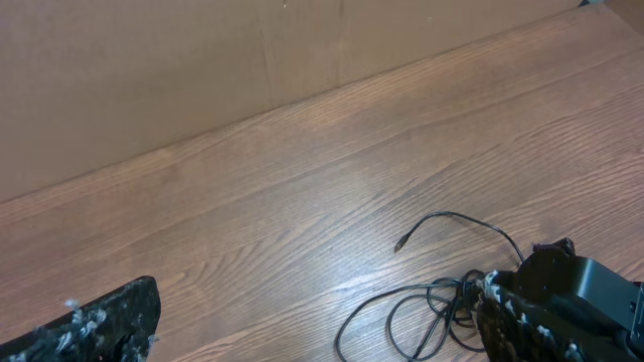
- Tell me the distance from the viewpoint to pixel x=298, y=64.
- 614 mm from the camera.
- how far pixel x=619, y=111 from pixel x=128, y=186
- 1013 mm or so.
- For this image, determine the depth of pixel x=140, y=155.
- Roughly 641 mm.
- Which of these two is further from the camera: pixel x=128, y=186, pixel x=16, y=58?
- Pixel x=128, y=186, I'd say.
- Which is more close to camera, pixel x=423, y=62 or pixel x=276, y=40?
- Pixel x=276, y=40 is the nearer one.
